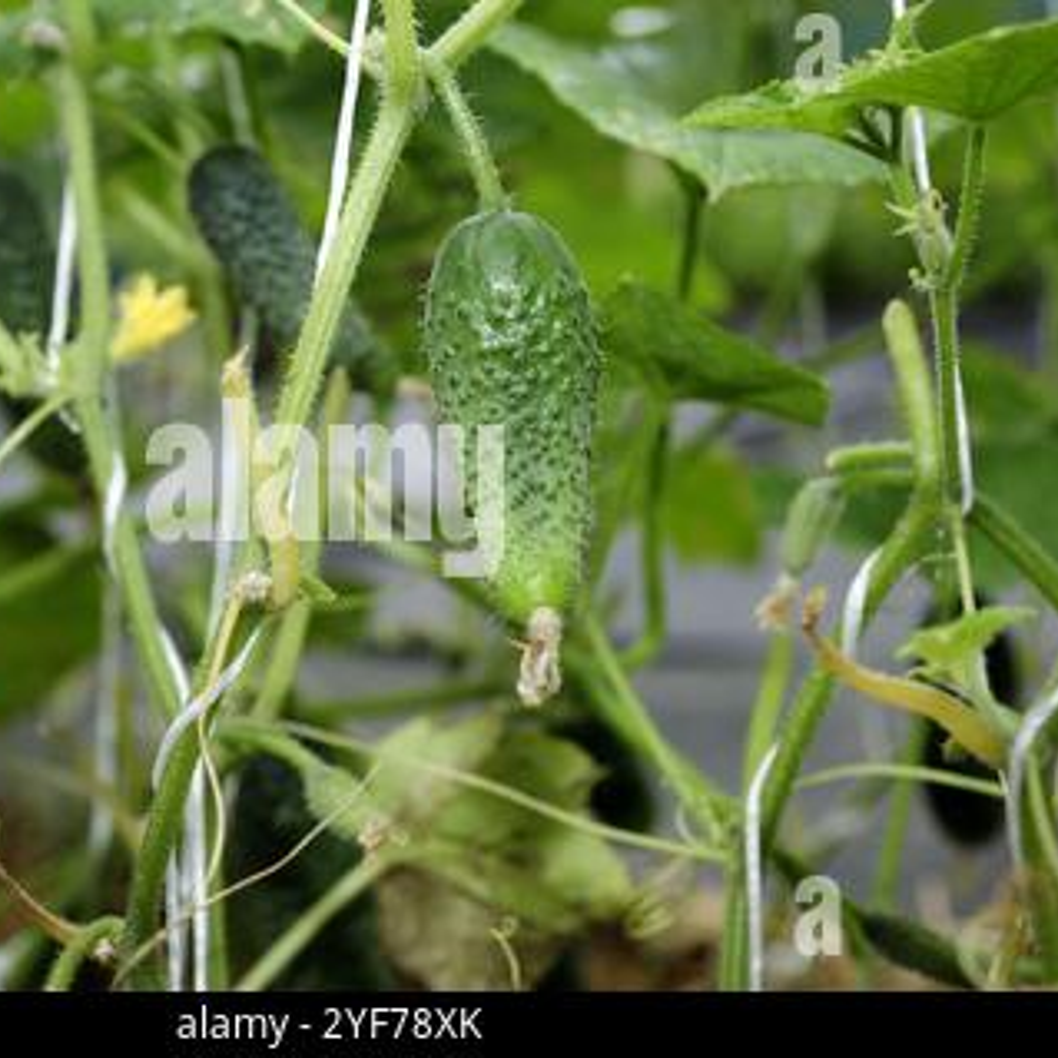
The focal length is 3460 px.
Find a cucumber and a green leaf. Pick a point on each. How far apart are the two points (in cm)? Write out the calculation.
Cucumber: at (522, 389), depth ≈ 74.5 cm
Green leaf: at (664, 127), depth ≈ 90.0 cm
Gap in the image plane ≈ 8.7 cm
Depth gap = 90.0 - 74.5 = 15.5 cm
Distance = √(gap in the image plane² + depth gap²) = √(8.7² + 15.5²) = 17.8 cm
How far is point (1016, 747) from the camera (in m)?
0.81
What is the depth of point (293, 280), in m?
0.89
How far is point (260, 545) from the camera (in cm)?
75.9
